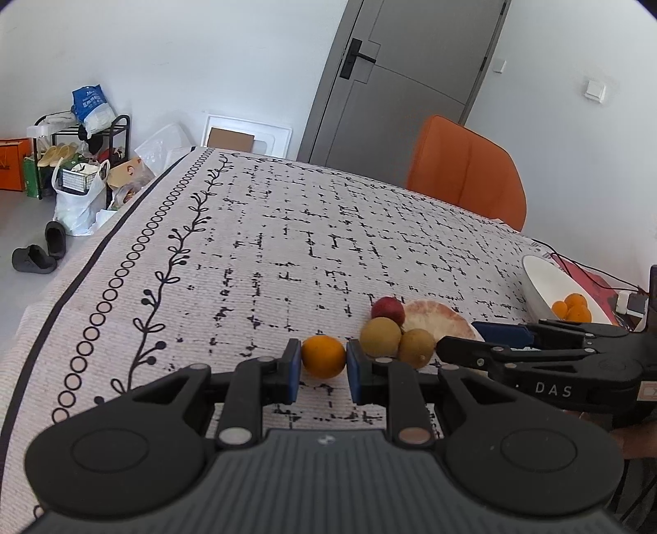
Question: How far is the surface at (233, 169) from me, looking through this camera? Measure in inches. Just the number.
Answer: 14.4

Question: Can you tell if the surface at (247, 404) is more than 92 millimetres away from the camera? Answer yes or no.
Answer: no

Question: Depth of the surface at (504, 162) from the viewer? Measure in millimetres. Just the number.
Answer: 799

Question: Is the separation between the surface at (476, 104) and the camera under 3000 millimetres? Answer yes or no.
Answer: yes

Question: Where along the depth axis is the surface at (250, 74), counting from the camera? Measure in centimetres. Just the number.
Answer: 128.5

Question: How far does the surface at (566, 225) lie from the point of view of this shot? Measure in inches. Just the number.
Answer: 35.2

